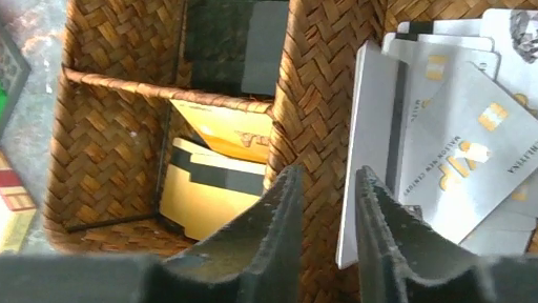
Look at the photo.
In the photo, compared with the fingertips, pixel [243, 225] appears lower.
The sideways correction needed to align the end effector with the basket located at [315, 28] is 0.2 inches to the left.
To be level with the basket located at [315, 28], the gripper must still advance 2.4 inches.
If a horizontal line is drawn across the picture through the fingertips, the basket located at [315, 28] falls above it.
